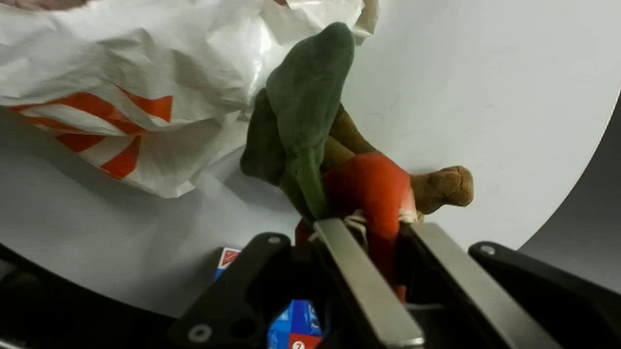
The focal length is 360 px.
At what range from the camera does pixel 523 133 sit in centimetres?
37.8

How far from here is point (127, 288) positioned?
27.27 inches

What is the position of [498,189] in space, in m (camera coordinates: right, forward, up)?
(0.227, 0.433, -0.016)

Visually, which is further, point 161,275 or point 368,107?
point 161,275

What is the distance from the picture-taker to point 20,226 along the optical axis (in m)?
0.592

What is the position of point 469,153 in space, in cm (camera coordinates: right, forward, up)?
(17.8, 40.2, 2.6)

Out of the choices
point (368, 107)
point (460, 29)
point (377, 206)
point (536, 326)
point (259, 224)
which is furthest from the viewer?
point (259, 224)

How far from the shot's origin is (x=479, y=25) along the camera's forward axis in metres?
0.313

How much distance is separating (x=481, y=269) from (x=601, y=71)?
33.4 centimetres

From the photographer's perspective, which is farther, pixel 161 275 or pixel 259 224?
pixel 161 275

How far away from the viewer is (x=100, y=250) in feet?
2.004

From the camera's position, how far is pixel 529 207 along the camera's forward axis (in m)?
0.449

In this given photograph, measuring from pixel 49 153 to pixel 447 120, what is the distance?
0.501 meters

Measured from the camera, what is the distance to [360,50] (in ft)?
1.111

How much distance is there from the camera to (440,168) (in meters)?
0.420

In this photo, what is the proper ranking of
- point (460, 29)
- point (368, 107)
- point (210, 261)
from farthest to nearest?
point (210, 261), point (368, 107), point (460, 29)

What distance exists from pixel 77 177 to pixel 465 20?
51.3cm

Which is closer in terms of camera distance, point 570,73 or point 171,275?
point 570,73

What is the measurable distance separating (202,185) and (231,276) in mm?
398

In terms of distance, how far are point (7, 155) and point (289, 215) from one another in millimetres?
394

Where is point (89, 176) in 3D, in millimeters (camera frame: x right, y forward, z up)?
(-307, 489, 0)

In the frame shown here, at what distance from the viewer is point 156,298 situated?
70.8cm

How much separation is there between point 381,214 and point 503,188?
1.181 feet
